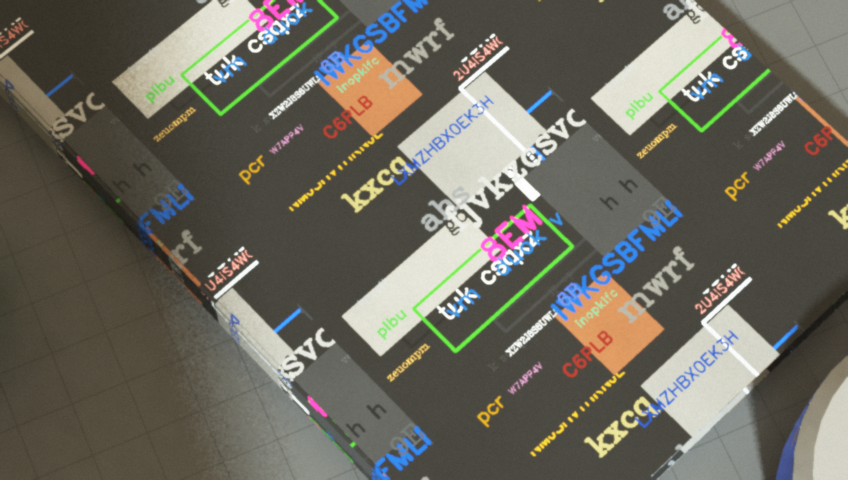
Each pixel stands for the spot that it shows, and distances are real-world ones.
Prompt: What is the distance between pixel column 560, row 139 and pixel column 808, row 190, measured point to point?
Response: Roughly 6.5 centimeters.

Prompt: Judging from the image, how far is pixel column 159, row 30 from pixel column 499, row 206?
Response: Roughly 10.2 centimeters.

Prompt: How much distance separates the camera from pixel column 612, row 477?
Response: Roughly 53.8 centimeters.

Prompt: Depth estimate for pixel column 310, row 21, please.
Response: Roughly 58.1 centimeters.

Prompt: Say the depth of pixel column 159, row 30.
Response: Roughly 57.9 centimeters.

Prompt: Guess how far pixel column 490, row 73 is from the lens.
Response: Roughly 57.7 centimeters.

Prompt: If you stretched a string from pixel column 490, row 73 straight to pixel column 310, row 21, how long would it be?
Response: Roughly 5.0 centimeters.

